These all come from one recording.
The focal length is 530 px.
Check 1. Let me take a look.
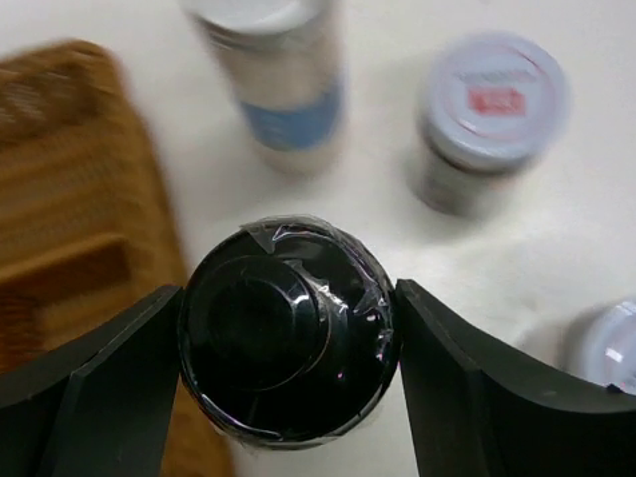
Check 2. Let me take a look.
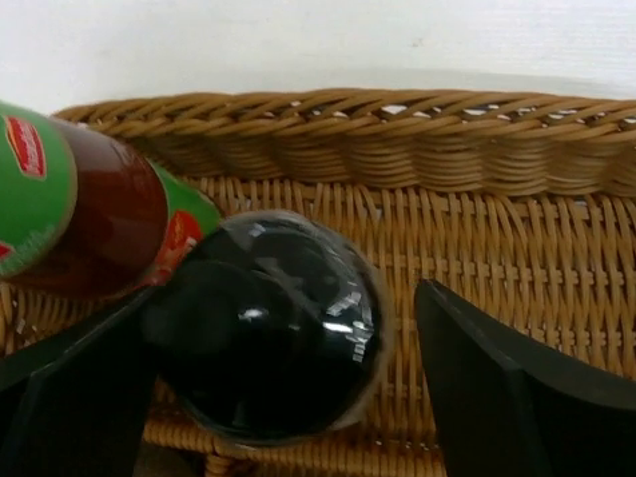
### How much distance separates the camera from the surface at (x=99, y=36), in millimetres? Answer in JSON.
{"result_mm": 290}

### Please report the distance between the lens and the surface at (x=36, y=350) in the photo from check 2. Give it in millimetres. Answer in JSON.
{"result_mm": 95}

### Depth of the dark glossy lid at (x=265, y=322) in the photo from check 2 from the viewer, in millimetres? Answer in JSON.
{"result_mm": 96}

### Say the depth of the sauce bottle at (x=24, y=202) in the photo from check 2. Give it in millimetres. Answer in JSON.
{"result_mm": 110}

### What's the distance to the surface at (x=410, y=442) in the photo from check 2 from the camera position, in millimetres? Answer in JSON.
{"result_mm": 219}

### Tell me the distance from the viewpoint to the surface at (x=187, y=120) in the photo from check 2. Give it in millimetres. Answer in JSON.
{"result_mm": 205}

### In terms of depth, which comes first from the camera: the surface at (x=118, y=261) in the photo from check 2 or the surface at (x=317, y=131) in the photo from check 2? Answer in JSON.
{"result": "surface at (x=118, y=261) in the photo from check 2"}

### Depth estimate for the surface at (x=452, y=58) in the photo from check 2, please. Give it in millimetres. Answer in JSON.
{"result_mm": 257}

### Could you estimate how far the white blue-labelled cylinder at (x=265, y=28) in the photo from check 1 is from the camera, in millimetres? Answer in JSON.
{"result_mm": 189}

